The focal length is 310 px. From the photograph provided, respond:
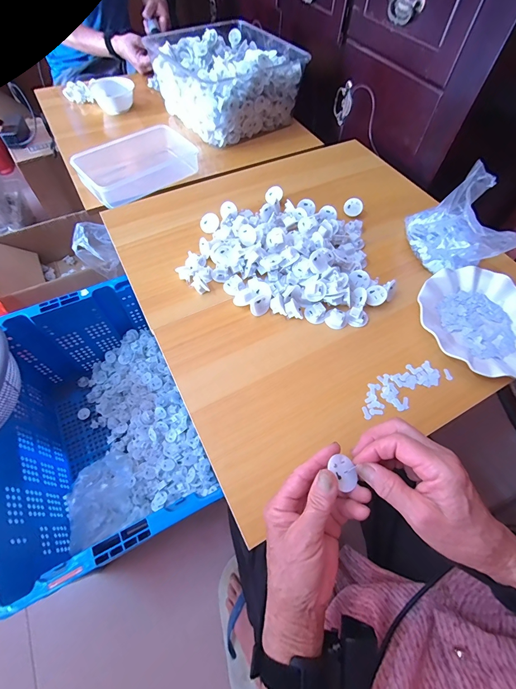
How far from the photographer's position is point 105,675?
706 millimetres

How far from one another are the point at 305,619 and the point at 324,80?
118.6 centimetres

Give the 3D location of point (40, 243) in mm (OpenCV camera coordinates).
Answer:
(-790, -366, 1128)

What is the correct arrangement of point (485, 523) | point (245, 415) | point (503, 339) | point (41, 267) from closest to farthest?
point (485, 523)
point (245, 415)
point (503, 339)
point (41, 267)

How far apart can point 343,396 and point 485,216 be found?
1.072 metres

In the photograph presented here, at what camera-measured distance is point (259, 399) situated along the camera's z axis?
0.391 metres

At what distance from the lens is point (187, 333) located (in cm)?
44.3

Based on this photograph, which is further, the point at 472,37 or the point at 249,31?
the point at 249,31

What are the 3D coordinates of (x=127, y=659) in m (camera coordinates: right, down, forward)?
(-0.312, 0.749, 0.739)

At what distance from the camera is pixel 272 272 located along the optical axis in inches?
18.98

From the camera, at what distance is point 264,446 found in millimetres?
365

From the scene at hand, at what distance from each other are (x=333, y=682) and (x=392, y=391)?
0.289 m

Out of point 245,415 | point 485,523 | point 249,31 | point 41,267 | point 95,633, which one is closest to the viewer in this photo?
point 485,523

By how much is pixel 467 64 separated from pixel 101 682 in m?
1.426

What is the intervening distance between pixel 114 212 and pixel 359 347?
50.8 cm

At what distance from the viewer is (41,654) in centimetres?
67.2

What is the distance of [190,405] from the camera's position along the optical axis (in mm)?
387

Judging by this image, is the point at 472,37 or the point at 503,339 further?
the point at 472,37

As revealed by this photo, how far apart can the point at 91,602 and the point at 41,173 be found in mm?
1315

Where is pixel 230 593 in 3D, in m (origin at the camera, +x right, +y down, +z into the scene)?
(-0.063, 0.564, 0.706)

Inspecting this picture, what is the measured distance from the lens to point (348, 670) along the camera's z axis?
10.51 inches

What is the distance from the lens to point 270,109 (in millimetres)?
768
